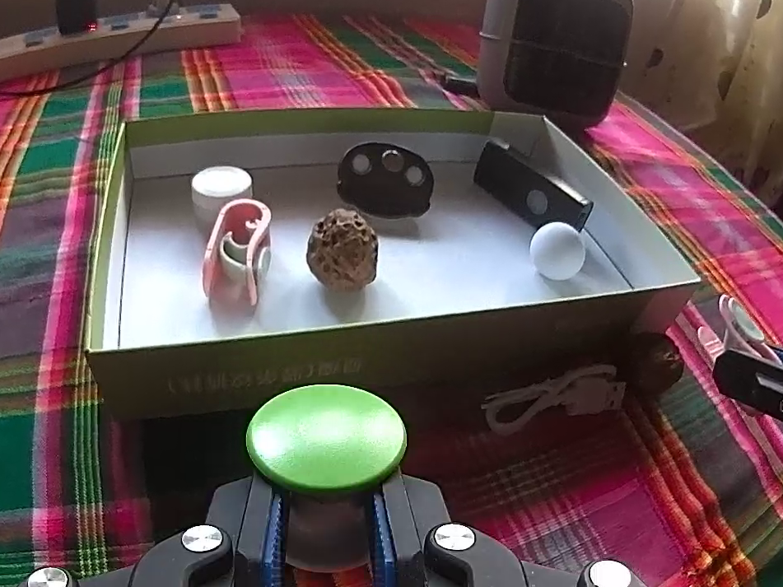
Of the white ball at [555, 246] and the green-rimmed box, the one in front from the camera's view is the green-rimmed box.
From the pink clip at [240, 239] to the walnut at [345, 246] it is 1.8 inches.
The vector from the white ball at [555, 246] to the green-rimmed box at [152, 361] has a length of 6.9 inches.
